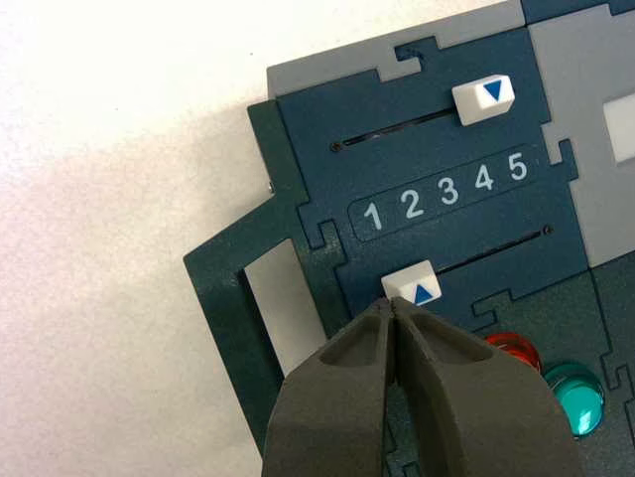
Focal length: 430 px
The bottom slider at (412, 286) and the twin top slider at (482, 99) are 7 cm apart.
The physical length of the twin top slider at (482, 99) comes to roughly 2 cm.
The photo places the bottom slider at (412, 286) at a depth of 15 cm.
